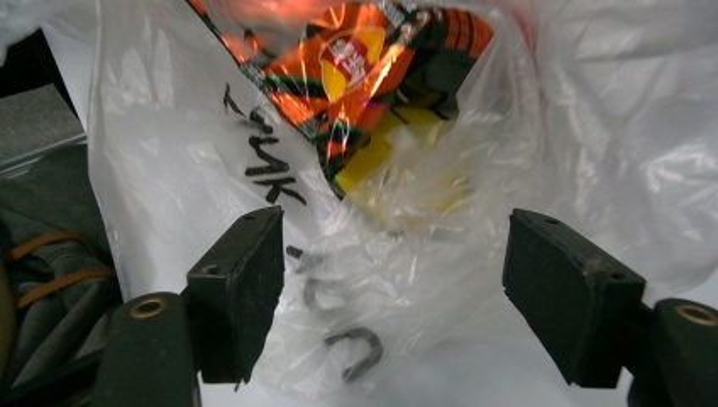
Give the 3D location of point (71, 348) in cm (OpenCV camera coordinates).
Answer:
(-22.1, 11.2, 28.1)

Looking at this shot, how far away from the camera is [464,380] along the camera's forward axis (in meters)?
0.165

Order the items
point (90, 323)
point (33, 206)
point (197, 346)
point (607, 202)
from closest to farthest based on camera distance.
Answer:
1. point (197, 346)
2. point (607, 202)
3. point (90, 323)
4. point (33, 206)

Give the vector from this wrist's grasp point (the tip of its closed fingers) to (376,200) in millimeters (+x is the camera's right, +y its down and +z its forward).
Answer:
(2, -8, 104)

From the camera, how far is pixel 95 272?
0.323 m

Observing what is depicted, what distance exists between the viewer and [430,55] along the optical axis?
181 mm

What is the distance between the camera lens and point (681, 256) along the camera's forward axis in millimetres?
192

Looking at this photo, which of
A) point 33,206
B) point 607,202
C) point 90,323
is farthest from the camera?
point 33,206

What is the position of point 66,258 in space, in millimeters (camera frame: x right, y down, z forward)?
(-256, 48, 321)

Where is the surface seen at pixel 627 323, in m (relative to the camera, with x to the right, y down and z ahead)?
(0.051, 0.023, 0.069)

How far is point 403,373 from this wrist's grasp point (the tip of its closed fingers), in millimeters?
91

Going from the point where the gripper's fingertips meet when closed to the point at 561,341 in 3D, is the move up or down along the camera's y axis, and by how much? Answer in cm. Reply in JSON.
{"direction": "down", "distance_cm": 2.3}

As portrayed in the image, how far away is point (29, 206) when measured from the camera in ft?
1.167

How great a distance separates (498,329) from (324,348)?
0.277 ft

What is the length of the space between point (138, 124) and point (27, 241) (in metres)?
0.170

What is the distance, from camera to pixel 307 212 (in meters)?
0.222

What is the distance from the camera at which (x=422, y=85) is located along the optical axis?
20.2cm

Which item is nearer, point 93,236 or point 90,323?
point 90,323

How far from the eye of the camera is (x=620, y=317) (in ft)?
0.227

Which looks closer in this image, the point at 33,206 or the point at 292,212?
the point at 292,212

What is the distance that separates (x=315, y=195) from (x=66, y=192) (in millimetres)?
313

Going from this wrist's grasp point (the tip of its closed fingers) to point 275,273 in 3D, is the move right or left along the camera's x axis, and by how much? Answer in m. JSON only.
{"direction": "left", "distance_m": 0.030}

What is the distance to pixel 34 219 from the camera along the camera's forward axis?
0.345 m

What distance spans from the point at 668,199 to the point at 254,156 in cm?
25.1

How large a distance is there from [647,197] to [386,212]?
0.496 ft

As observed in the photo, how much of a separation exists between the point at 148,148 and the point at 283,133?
0.318 feet

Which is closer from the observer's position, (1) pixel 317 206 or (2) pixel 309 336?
(2) pixel 309 336
